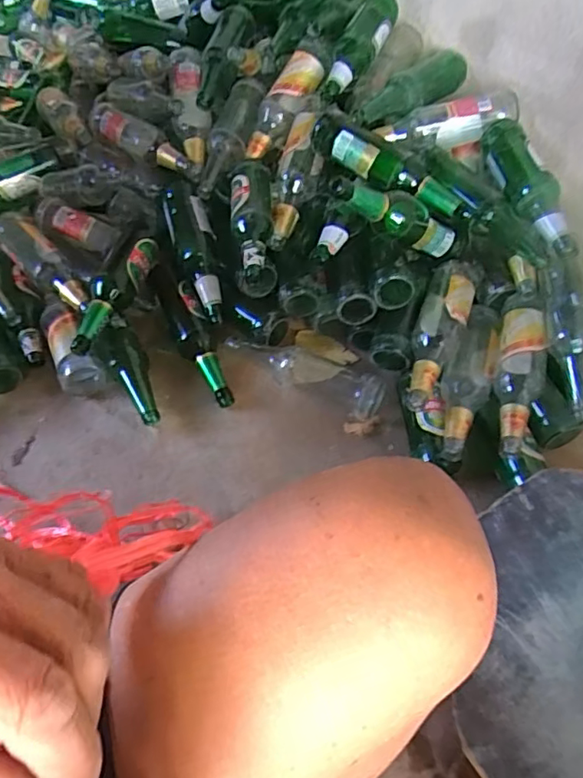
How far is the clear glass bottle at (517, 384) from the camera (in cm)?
82.9
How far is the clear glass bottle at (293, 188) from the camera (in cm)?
95.5
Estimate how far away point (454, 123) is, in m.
0.899
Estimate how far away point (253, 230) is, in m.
0.921
